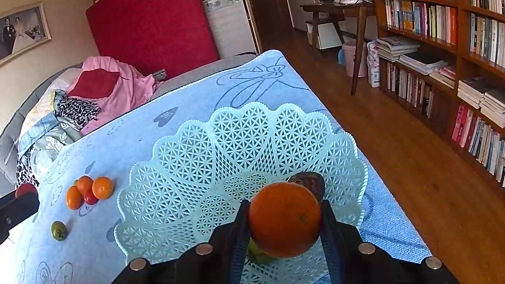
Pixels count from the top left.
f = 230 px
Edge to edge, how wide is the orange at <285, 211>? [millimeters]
34mm
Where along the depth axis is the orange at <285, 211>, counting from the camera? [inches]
3.9in
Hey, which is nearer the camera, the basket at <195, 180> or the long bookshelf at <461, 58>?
The basket
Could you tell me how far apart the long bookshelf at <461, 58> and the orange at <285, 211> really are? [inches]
49.0in
